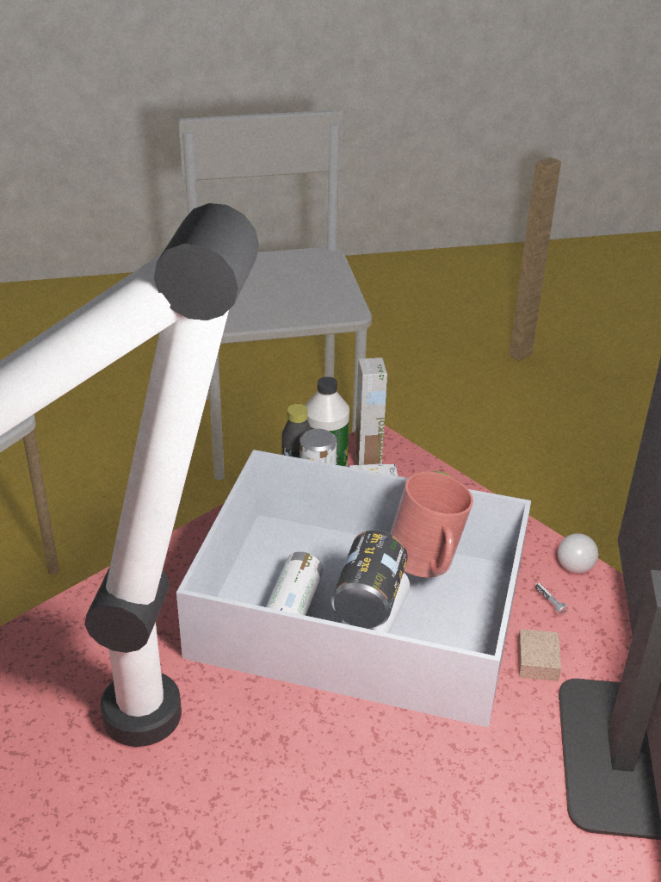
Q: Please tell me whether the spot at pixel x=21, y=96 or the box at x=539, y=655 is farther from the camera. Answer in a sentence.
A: When the spot at pixel x=21, y=96 and the box at x=539, y=655 are compared by camera distance, the farther is the spot at pixel x=21, y=96.
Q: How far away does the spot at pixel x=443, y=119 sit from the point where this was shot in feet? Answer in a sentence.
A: In this image, the depth of the spot at pixel x=443, y=119 is roughly 12.4 feet.
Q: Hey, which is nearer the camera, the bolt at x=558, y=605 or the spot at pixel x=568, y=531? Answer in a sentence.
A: Between the bolt at x=558, y=605 and the spot at pixel x=568, y=531, the lens is nearest to the bolt at x=558, y=605.
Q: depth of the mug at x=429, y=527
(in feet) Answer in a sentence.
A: The mug at x=429, y=527 lies at roughly 4.6 feet from the camera.
